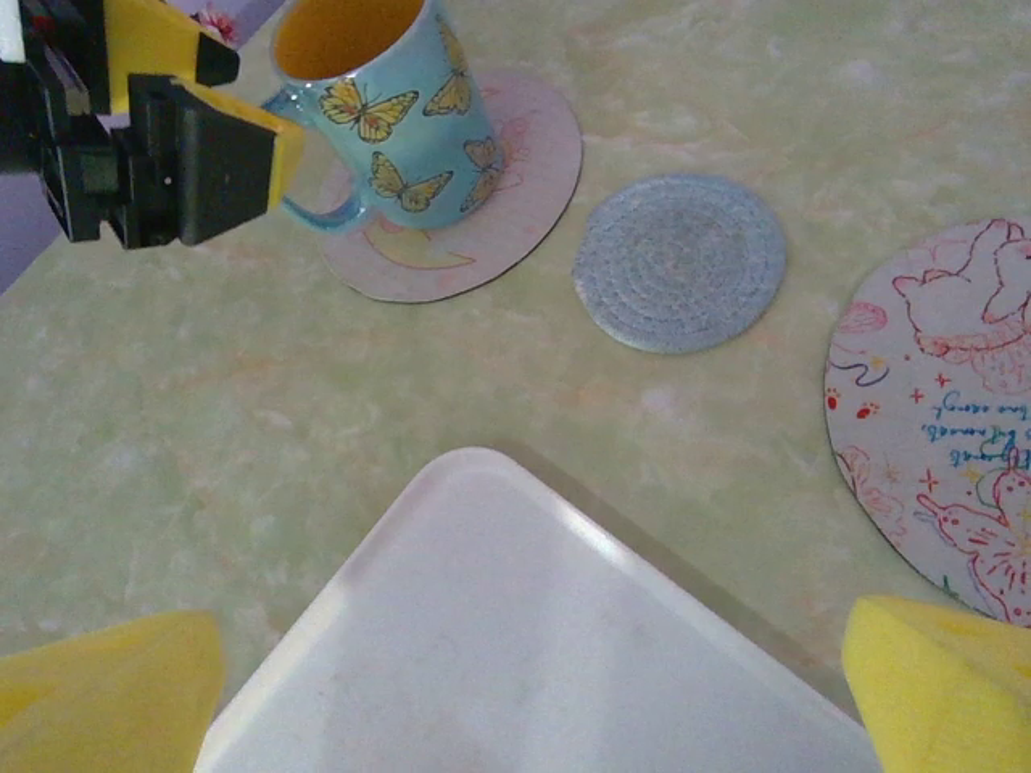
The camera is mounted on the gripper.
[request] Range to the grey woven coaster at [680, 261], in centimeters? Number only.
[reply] 32.0
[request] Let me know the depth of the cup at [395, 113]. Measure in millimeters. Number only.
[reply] 298
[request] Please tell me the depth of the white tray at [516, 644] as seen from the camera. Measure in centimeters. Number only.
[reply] 27.2
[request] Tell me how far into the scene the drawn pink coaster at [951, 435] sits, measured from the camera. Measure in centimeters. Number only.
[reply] 25.7
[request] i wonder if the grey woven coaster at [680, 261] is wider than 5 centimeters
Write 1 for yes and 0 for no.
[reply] 1
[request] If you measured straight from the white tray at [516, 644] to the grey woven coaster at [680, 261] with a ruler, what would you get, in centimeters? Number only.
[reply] 20.1
